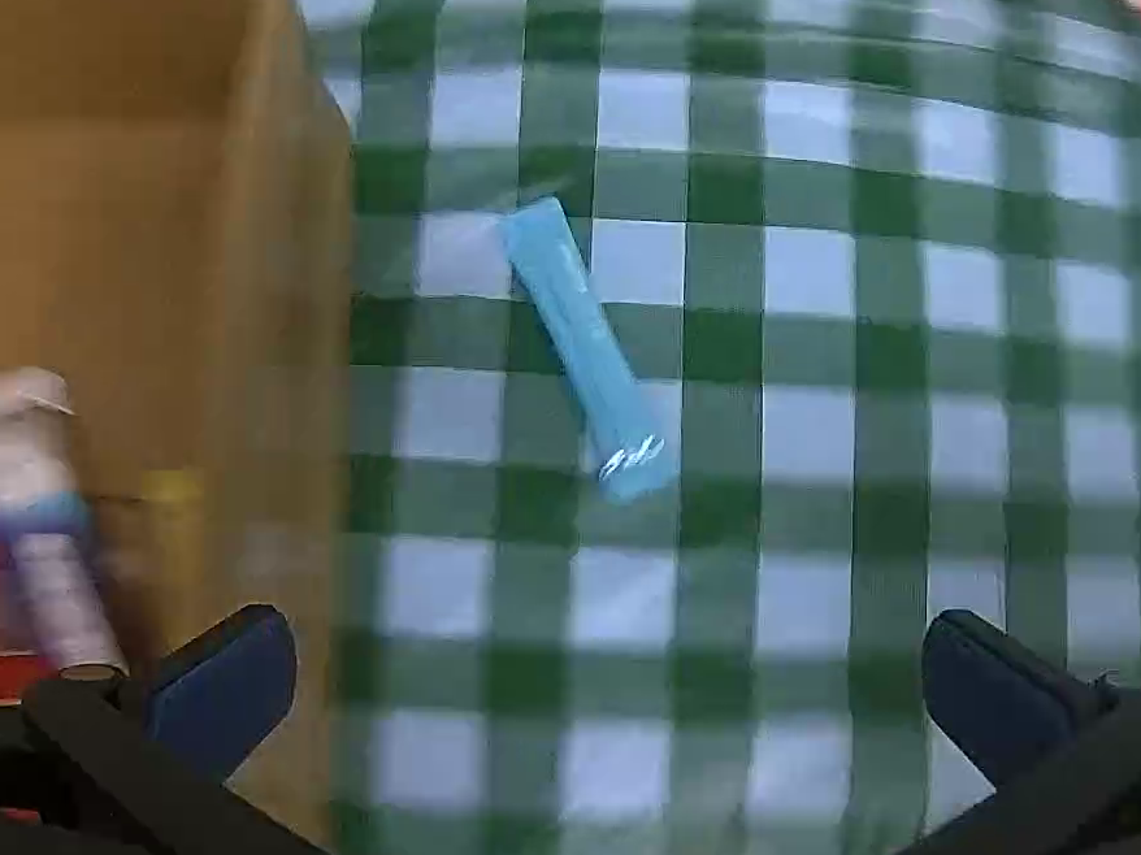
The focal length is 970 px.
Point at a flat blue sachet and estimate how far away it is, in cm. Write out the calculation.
Pixel: (588, 352)
Edge pixels: (531, 201), (650, 492)
Size in pixels = sqrt((650 - 531)**2 + (492 - 201)**2) = 314 px
Real size ~ 10.9 cm
Depth = focal length * real size / size in pixels = 970 * 10.9 / 314 = 33.7 cm
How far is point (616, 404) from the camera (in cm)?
32.4
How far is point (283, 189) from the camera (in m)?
0.246
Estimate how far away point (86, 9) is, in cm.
24.0
